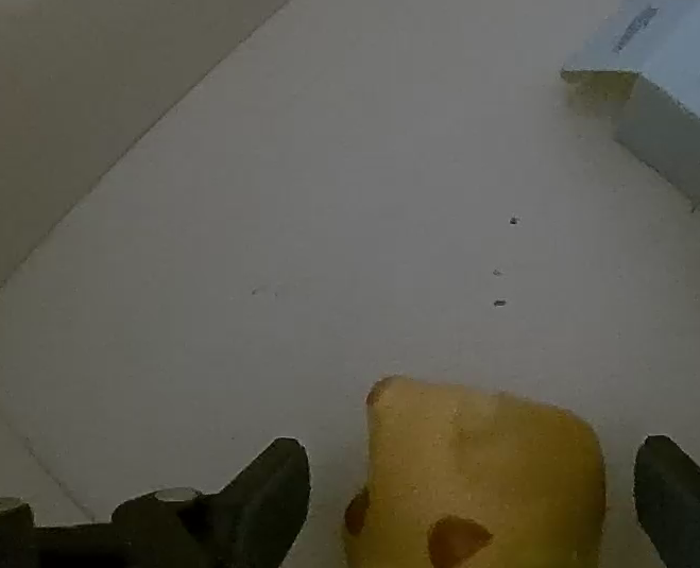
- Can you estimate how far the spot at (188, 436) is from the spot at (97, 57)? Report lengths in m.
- 0.094 meters
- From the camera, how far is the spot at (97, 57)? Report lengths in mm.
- 177 millimeters
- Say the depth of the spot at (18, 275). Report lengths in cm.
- 20.6 centimeters
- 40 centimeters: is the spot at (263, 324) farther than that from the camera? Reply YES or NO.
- NO
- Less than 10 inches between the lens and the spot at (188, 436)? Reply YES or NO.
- YES
